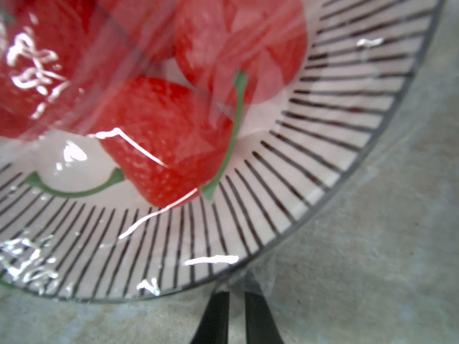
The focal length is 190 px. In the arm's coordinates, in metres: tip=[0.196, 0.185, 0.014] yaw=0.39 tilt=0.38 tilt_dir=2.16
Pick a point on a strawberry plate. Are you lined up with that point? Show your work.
Strawberry plate: pixel (84, 234)
Where the gripper would land: (243, 271)
Gap right in the picture ≈ -0.060 m
Gap up in the picture ≈ 0.030 m
Picture right, in the arm's axes = (cos(yaw), sin(yaw)) = (cos(0.39), sin(0.39)) = (0.925, 0.380)
Picture up, in the arm's axes = (-sin(yaw), cos(yaw)) = (-0.380, 0.925)
Move = gap right × picture right + gap up × picture up = -0.060 × (0.925, 0.380) + 0.030 × (-0.380, 0.925) = (-0.067, 0.005) m
Goal = tip + move = (0.196, 0.185) + (-0.067, 0.005) = (0.129, 0.190) m
Distance to move = √((-0.067)² + 0.005²) = 0.067 m
Lined up (within 0.02 m)? 0.067 ≥ 0.02, so no
